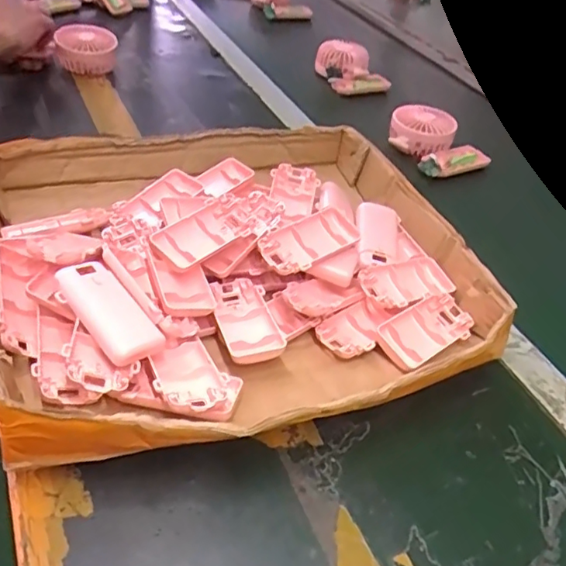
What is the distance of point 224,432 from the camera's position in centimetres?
35.0

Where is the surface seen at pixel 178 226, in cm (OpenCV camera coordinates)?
(-9.0, -4.9, 48.2)

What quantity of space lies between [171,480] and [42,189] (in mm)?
335

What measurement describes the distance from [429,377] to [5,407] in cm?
28.0

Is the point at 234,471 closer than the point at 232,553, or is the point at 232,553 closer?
the point at 232,553

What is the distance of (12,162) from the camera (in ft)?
1.754

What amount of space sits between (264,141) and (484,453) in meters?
0.398

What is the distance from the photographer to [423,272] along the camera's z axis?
0.529m

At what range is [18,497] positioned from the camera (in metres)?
0.357

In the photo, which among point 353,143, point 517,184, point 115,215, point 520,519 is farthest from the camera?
point 517,184

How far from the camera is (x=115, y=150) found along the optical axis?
58.0cm

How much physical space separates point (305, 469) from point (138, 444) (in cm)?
12.1

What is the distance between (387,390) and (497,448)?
0.113m

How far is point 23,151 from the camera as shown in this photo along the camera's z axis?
0.533 meters

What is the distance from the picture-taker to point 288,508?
376 millimetres

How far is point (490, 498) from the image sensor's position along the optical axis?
15.68 inches

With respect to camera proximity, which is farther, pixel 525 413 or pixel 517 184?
pixel 517 184

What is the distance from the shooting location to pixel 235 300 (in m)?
0.488

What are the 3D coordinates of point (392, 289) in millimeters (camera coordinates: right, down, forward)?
(99, 6, 506)

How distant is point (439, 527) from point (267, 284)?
24.0cm

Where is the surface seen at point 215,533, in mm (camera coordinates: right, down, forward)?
(-44, 161, 360)

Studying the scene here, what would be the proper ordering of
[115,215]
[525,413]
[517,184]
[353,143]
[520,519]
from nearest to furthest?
[520,519], [525,413], [115,215], [353,143], [517,184]

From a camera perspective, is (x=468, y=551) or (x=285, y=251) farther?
(x=285, y=251)
